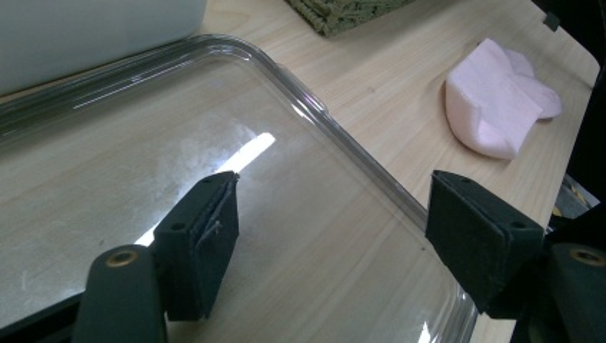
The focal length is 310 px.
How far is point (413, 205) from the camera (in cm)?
17.3
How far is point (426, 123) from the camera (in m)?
0.21
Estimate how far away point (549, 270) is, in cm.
6.2
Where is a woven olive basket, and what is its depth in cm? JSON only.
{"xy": [333, 16], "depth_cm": 19.9}
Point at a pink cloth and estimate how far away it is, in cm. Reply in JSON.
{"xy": [499, 99], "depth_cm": 25.8}
